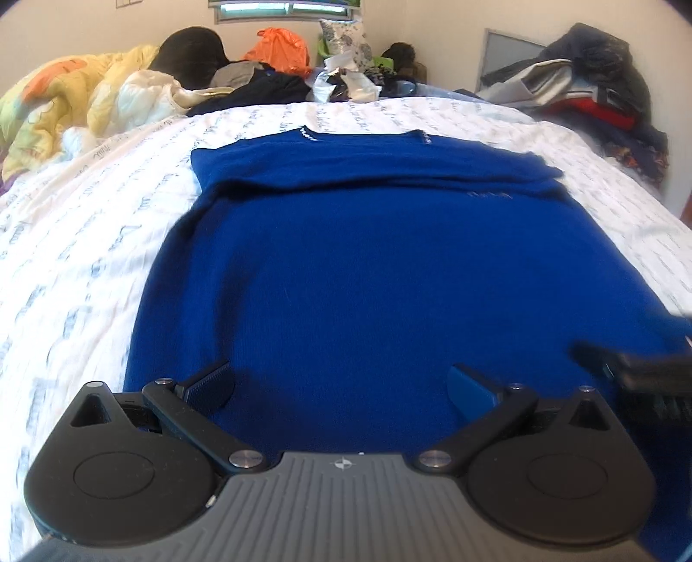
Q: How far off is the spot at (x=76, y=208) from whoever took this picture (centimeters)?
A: approx. 28.5cm
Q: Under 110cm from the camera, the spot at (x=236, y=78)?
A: yes
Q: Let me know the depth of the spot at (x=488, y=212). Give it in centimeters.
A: approx. 26.2cm
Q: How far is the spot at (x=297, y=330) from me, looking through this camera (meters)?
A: approx. 0.169m
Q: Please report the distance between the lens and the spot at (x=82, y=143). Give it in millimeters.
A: approx. 414mm
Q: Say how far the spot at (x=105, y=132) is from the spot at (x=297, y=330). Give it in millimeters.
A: approx. 776mm
